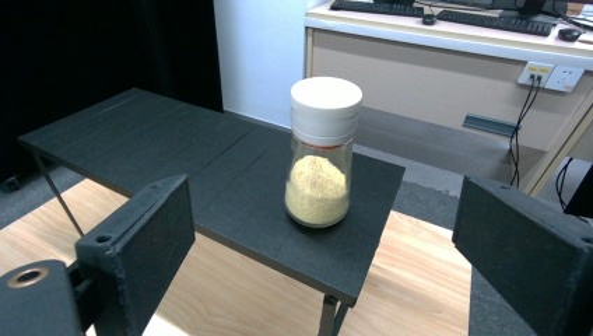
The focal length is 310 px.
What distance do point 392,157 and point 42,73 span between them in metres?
1.821

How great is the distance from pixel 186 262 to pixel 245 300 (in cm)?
12.8

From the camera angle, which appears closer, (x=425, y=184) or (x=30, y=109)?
(x=30, y=109)

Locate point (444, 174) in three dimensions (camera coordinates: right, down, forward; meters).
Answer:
(0.863, 0.039, 1.768)

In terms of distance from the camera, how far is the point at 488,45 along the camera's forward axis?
132.7cm

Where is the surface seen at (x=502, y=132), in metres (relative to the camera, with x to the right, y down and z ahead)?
(1.035, -0.177, 1.512)

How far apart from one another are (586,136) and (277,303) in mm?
1636

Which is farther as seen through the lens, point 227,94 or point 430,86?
point 227,94

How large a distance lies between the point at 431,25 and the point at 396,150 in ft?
2.446

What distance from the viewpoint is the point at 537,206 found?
0.074 meters

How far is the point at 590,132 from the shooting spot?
1342 millimetres

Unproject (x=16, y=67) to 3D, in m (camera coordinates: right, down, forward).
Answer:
(-1.125, -0.401, 1.216)

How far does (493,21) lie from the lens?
4.616 ft

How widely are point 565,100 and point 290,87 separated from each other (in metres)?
1.352

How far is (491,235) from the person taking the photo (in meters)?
0.081

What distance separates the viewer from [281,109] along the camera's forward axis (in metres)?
1.991

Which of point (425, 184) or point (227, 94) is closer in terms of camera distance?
point (425, 184)

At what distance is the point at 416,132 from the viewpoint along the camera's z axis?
72.97 inches

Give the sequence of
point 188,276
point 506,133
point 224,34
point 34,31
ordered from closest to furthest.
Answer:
point 188,276 < point 34,31 < point 506,133 < point 224,34

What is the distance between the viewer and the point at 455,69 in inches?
57.59

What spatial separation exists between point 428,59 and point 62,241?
158.1 centimetres

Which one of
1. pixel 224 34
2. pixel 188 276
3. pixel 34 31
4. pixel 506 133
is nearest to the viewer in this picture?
pixel 188 276

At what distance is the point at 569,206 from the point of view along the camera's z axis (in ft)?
4.046
